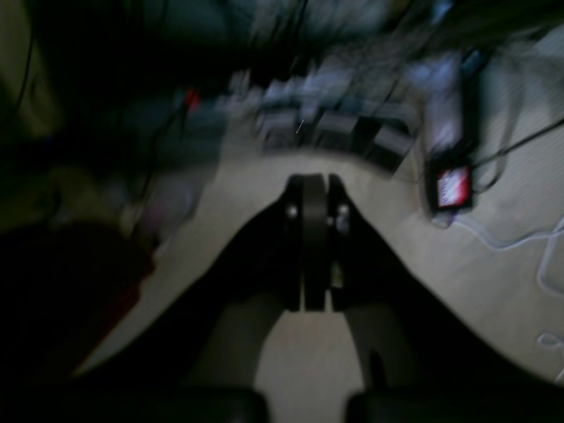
- Need the camera-distance difference: the spot at pixel <304, 361> minus the spot at pixel <486, 215>.
- 0.050 m.
- Find the distance between the spot at pixel <533, 302> and the camera.
- 0.252 m.
- I want to know how far the spot at pixel <533, 302> is from the spot at pixel <486, 215>.
- 0.095 m.
- Is the spot at pixel <477, 249> less than 0.6 m away from where the picture was taken?
- Yes.
- So is the spot at pixel <502, 192> further from the camera than 0.5 m, would you say?
- No.
- Does the spot at pixel <516, 279> lie beyond 0.54 m of the camera?
- No.
- How far off is the spot at pixel <526, 332> from whoever took this picture?
- 0.263 m.
- Length of the straight line joining the spot at pixel <502, 192> and the spot at pixel <477, 249>?
- 0.049 m.
